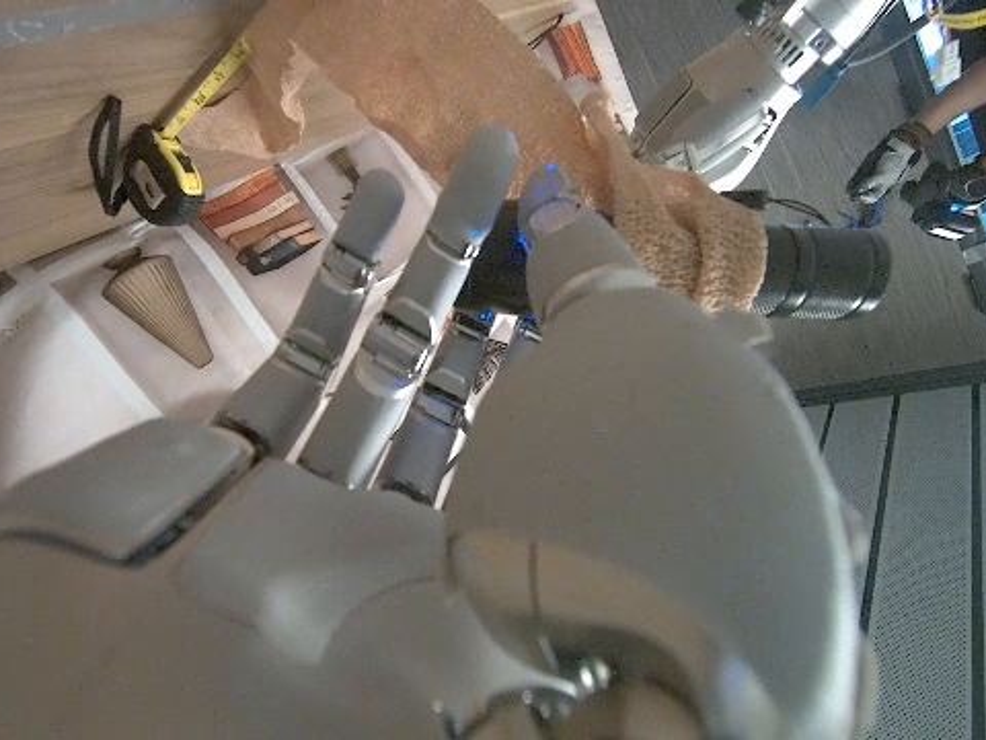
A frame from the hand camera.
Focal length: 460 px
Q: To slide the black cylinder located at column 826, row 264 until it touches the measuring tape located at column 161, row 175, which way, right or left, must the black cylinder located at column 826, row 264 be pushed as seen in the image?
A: Left.
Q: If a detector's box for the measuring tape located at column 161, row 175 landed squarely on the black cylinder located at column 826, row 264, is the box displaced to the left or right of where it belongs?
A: Right.
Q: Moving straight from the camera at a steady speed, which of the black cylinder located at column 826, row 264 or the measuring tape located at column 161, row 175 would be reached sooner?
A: The black cylinder.
